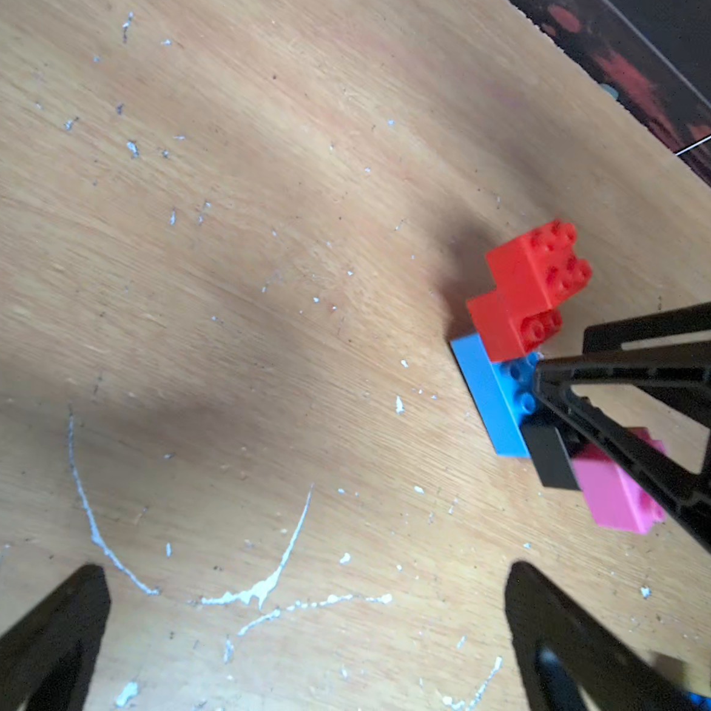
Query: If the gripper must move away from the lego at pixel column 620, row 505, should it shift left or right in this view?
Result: Left
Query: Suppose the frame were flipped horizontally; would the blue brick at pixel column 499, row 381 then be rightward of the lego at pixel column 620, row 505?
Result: Yes
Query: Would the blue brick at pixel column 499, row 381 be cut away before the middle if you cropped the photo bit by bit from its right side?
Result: Yes
